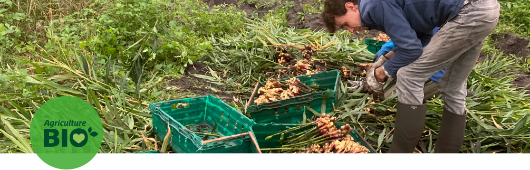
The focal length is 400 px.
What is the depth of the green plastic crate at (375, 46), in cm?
381.6
